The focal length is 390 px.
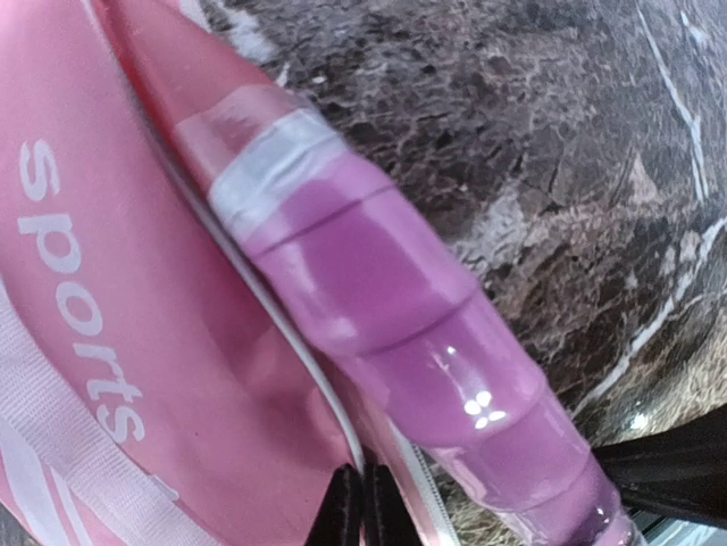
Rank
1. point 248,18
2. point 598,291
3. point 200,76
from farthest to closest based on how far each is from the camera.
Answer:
1. point 598,291
2. point 248,18
3. point 200,76

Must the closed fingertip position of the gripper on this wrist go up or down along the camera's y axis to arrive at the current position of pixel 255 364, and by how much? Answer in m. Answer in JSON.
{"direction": "up", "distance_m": 0.035}

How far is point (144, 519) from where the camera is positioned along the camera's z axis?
78mm

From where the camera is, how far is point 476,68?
0.271ft

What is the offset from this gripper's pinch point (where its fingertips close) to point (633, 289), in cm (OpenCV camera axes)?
(8.3, -4.9, 0.6)

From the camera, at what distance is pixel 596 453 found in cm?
8.1

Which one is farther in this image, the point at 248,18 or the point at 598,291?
the point at 598,291

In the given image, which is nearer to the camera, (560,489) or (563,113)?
(560,489)

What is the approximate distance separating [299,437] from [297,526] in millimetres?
30

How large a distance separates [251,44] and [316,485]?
0.105m

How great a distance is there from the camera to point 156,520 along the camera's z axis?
0.079 metres

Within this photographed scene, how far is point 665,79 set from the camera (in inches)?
3.52

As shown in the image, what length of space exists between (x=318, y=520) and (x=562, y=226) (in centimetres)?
9.0

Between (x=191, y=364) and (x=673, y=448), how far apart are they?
112 mm

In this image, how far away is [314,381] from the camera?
3.19 inches

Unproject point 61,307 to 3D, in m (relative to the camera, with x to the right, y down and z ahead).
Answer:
(-0.064, 0.007, 0.069)

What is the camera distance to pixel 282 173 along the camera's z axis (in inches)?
1.94

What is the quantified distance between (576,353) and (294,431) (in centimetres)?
8.1

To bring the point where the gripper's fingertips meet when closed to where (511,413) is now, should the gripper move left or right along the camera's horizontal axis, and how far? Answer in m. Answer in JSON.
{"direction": "right", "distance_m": 0.023}

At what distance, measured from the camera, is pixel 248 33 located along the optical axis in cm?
7.5

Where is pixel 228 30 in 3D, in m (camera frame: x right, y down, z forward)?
(-0.029, -0.056, 0.074)

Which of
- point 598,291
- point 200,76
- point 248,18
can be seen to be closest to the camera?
point 200,76

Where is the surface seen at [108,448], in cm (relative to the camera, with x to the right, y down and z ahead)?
(-6.0, 4.3, 7.6)

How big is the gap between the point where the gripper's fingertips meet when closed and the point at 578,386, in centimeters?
6.9

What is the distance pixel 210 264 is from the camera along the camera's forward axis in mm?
75

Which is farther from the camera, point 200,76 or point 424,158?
point 424,158

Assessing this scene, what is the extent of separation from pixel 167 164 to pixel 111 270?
0.025 metres
